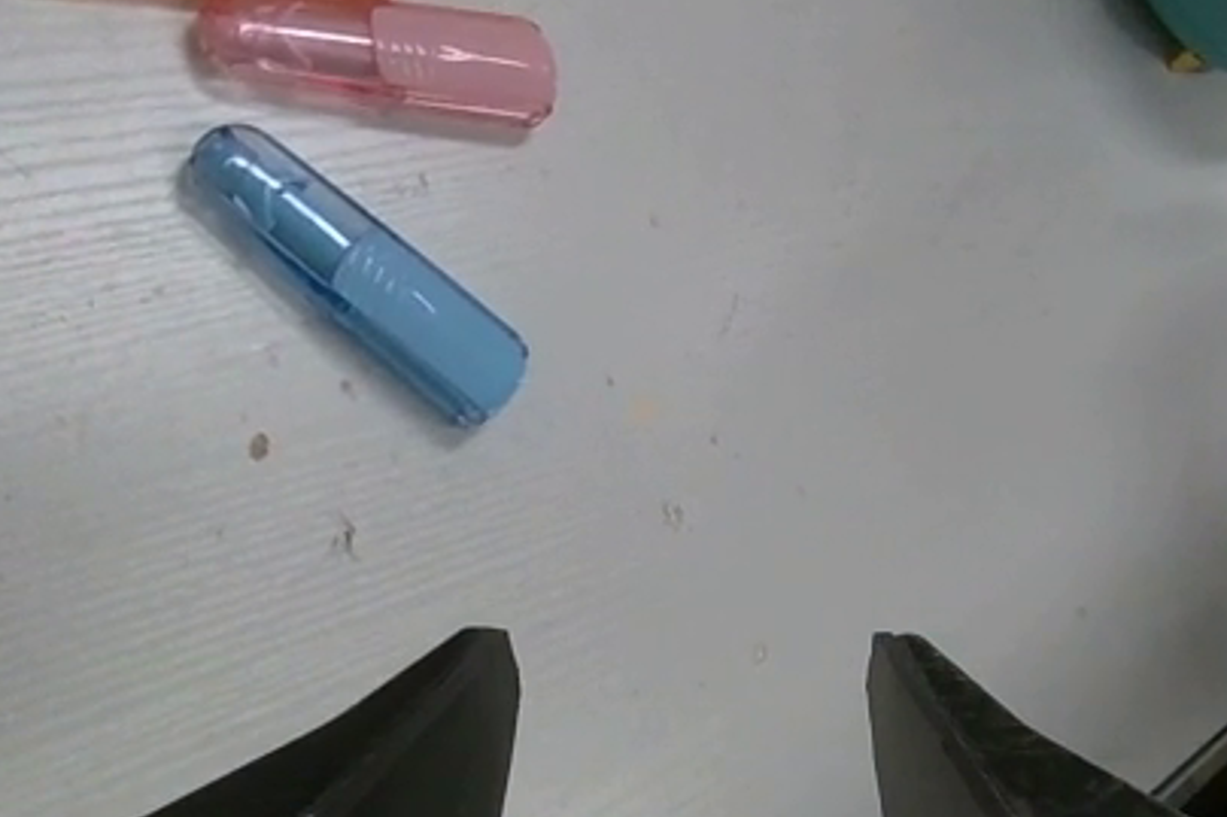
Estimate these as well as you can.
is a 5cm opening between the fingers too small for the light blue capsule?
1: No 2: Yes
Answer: 1
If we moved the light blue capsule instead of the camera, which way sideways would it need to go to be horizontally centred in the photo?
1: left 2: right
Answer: 2
